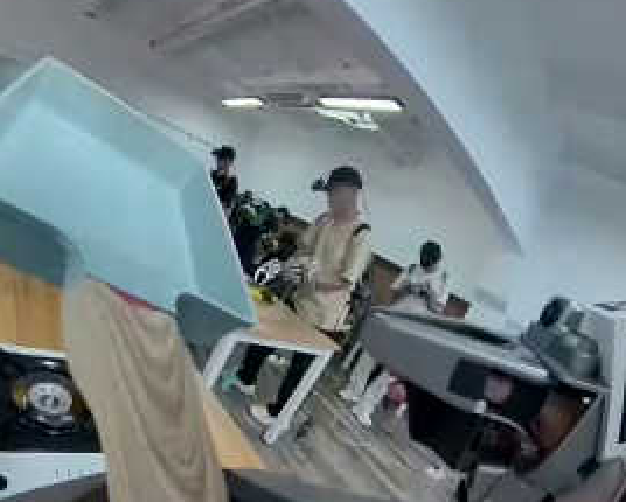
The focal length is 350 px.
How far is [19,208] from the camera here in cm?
9.9

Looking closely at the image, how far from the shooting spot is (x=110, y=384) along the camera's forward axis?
0.273ft

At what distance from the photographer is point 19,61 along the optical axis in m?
3.860

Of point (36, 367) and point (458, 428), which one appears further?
point (36, 367)

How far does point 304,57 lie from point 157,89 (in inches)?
105.70

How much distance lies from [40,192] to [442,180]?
5117 millimetres

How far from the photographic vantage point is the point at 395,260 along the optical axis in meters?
4.844

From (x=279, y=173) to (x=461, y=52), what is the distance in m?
4.410

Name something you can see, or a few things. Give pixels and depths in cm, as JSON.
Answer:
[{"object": "stove", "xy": [29, 419], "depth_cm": 31.9}, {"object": "pan", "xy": [87, 204], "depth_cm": 18.5}]

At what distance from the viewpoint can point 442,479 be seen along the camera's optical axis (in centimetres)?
284.8

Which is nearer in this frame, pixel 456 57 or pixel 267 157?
pixel 456 57

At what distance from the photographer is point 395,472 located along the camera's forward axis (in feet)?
8.333

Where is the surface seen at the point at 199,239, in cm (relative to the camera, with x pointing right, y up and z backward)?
(-7.8, 0.9, -24.2)

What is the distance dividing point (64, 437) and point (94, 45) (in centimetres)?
640.3

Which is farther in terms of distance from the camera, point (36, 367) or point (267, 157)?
point (267, 157)

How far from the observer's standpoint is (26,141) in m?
0.171

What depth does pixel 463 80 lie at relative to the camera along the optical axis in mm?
2163

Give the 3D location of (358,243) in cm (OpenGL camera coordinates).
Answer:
(26.8, 4.2, -220.6)
